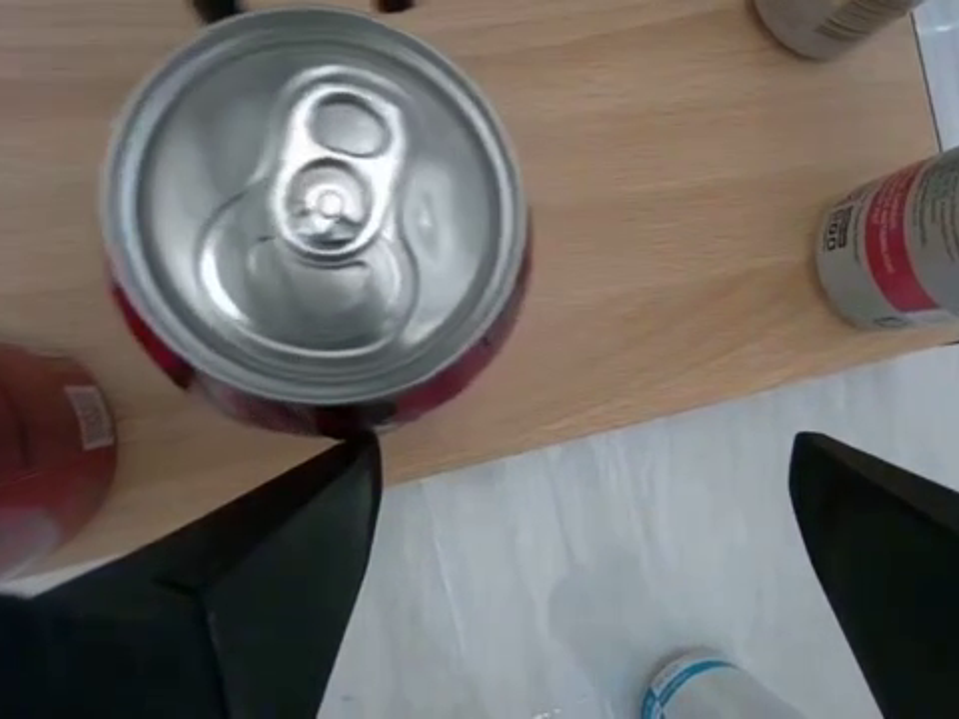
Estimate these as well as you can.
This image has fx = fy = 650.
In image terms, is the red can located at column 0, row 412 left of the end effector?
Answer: Yes
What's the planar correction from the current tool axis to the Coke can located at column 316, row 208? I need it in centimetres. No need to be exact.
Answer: Left: 4 cm, up: 4 cm
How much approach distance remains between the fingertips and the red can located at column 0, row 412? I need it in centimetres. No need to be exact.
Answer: 2 cm
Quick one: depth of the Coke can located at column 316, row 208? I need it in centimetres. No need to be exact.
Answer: 9 cm
